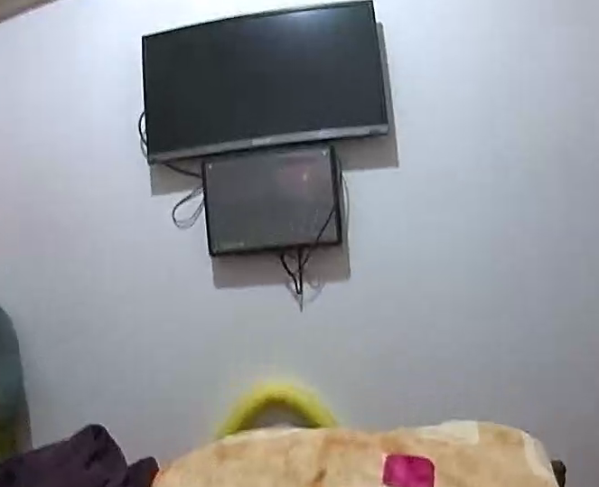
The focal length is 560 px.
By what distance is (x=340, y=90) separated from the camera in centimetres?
158.0

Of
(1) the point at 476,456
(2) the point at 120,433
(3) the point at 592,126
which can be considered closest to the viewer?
(1) the point at 476,456

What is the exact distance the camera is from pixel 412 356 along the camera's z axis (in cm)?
160.6

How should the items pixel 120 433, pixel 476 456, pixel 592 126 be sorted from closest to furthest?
pixel 476 456
pixel 592 126
pixel 120 433

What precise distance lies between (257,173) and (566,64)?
40.27 inches

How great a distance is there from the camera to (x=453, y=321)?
5.230ft

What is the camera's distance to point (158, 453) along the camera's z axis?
1689 mm

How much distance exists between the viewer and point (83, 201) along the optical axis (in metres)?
1.733

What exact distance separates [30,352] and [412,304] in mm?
1279

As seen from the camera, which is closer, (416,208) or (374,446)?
(374,446)

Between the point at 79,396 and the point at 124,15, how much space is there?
1297mm

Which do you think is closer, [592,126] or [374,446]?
[374,446]

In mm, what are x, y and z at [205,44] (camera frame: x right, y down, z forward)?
(-280, -621, 1628)

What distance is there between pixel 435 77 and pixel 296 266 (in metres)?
0.717

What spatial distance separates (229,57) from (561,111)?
3.304ft

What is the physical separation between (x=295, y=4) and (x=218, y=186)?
644mm

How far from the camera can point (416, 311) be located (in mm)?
1607

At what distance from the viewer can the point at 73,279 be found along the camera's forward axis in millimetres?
1732

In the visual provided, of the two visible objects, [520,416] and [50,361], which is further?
[50,361]

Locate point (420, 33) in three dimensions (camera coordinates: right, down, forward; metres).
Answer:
(0.362, -0.664, 1.623)

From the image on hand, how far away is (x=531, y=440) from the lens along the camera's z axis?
2.922 ft

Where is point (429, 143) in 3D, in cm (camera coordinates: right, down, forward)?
(37.7, -30.7, 161.2)

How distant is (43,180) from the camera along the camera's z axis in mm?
1753
